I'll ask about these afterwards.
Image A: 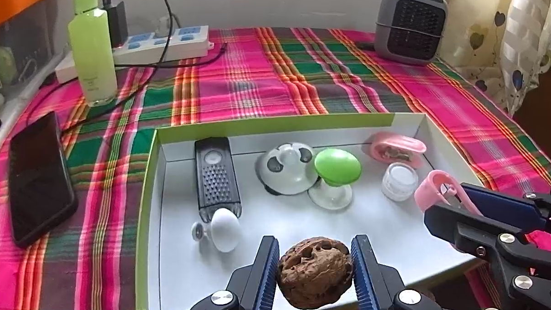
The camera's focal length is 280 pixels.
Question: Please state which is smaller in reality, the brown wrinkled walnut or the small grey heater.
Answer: brown wrinkled walnut

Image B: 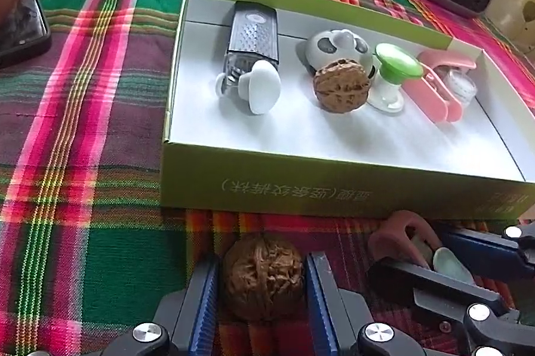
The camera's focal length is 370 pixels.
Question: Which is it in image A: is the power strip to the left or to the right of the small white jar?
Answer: left

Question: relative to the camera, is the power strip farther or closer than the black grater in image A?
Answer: farther

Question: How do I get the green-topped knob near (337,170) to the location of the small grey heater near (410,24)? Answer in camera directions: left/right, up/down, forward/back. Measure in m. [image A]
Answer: 0.136 right, then 0.232 up, then 0.195 forward

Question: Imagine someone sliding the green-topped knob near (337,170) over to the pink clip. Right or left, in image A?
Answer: right

